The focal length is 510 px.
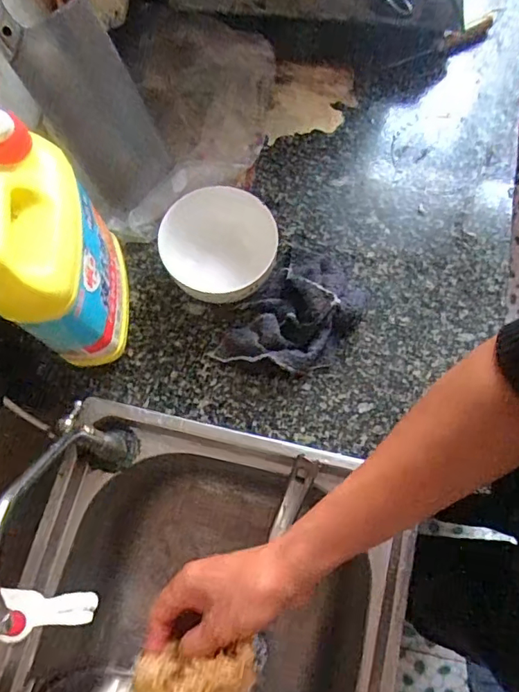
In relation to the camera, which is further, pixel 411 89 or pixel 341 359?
pixel 411 89

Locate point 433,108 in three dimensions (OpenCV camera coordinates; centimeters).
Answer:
(21.9, -29.8, 64.7)

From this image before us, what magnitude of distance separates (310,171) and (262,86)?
14.3 centimetres

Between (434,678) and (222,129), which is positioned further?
(434,678)

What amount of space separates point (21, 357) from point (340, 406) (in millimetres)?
326

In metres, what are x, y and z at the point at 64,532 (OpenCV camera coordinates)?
(-0.188, 0.181, 0.499)

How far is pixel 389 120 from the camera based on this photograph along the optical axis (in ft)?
2.094

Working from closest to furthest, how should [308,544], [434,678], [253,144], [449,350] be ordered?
[308,544] < [449,350] < [253,144] < [434,678]

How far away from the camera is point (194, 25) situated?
0.647 m

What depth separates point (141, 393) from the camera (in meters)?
0.535

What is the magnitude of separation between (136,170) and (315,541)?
0.456m

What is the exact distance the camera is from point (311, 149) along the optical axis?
2.048ft

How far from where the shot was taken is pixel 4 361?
0.511 metres

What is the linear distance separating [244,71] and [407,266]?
1.076 feet

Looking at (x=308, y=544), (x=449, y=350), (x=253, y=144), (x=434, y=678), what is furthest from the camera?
(x=434, y=678)

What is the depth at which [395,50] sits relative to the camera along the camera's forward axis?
0.631 meters

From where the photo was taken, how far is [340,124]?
0.631 metres

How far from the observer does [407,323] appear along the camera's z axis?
548mm

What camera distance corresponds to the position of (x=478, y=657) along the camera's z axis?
72.2cm

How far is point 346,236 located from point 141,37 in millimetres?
346

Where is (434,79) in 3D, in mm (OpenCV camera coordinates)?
(223, -338, 656)

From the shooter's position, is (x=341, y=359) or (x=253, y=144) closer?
(x=341, y=359)

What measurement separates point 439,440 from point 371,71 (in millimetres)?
519
